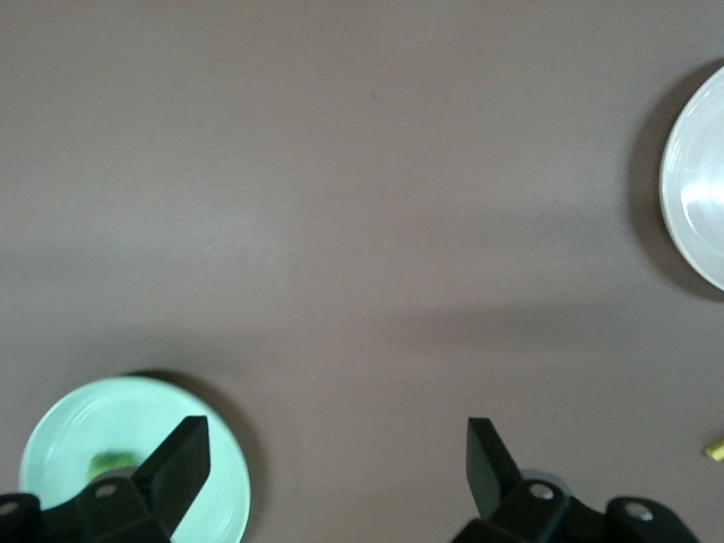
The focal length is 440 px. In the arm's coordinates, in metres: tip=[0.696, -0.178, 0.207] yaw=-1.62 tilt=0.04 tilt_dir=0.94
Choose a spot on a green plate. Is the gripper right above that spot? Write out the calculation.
Green plate: at (68, 434)
Spot straight below the gripper: (363, 333)
Error right in the picture ~ -0.265 m
Error up in the picture ~ -0.087 m
Picture right, in the arm's axes = (cos(yaw), sin(yaw)) = (cos(-1.62), sin(-1.62)) = (-0.049, -0.999)
Picture up, in the arm's axes = (-sin(yaw), cos(yaw)) = (0.999, -0.049)
Move = error right * picture right + error up * picture up = -0.265 * (-0.049, -0.999) + (-0.087) * (0.999, -0.049) = (-0.074, 0.269) m
Goal = tip + move = (0.696, -0.178) + (-0.074, 0.269) = (0.622, 0.091) m
Distance to move = sqrt((-0.074)**2 + 0.269**2) = 0.279 m
Lined up (within 0.02 m)? 0.279 >= 0.02, so no
